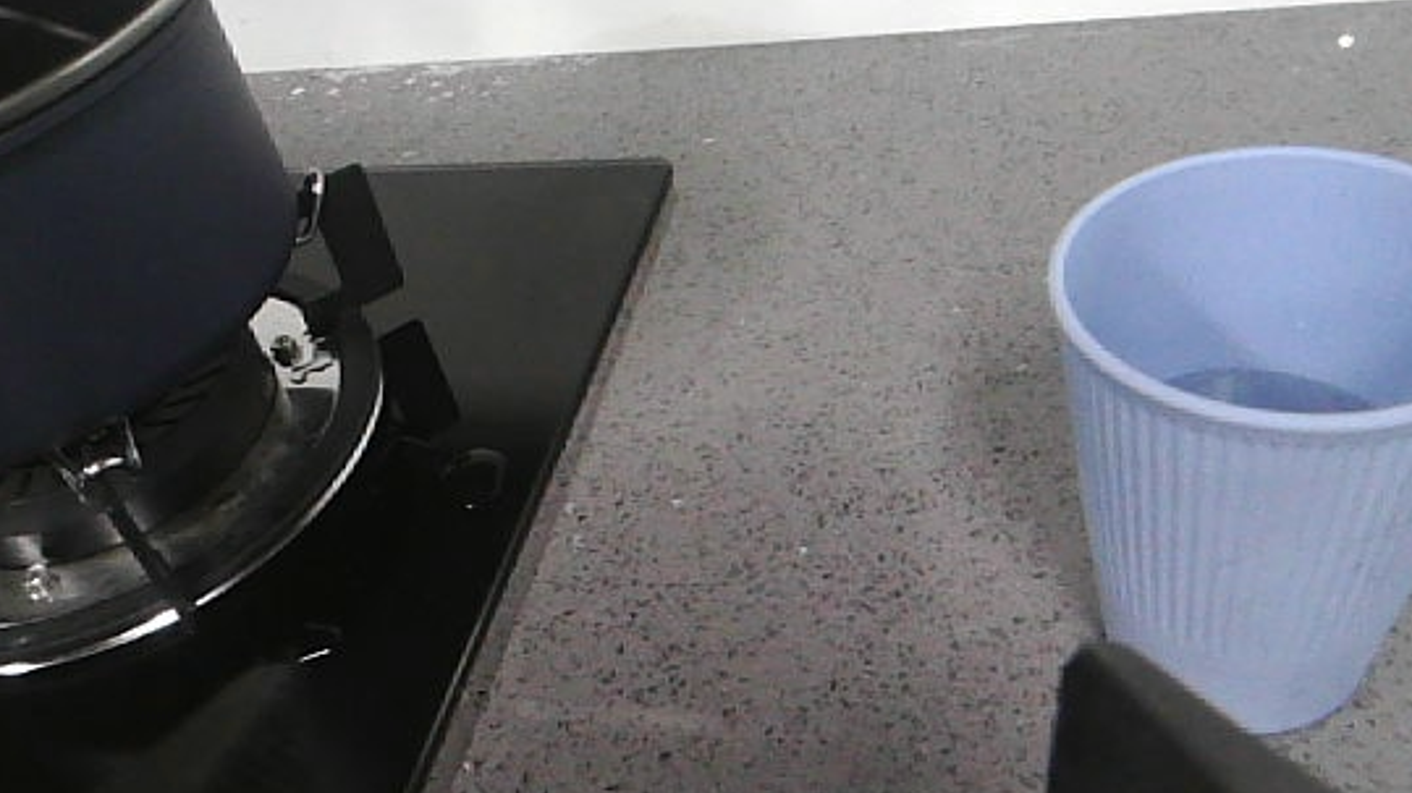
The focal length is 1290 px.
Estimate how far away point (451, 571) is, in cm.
35.5
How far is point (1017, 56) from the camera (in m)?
0.520
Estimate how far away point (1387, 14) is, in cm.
49.5
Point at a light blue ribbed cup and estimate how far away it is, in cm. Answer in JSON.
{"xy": [1290, 320], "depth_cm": 27.8}
